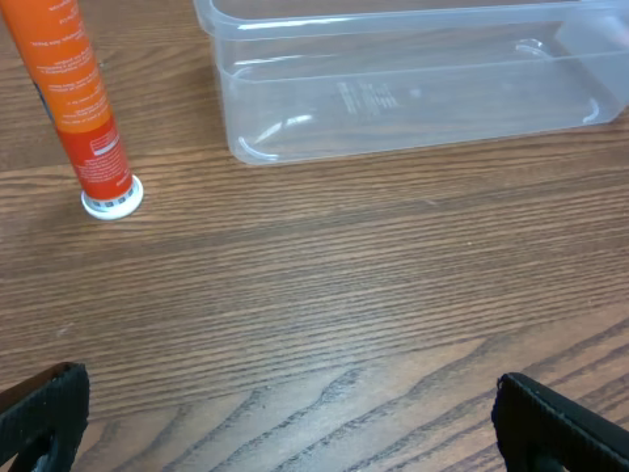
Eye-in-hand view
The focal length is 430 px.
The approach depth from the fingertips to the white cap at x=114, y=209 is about 15.0 centimetres.
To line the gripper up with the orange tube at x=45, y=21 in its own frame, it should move 8.9 centimetres left and 7.5 centimetres up.
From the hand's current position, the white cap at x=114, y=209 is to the left.
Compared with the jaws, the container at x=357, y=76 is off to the right.
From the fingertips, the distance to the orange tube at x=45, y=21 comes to 15.6 centimetres.
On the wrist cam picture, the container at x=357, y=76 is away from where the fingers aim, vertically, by 5.0 centimetres up.
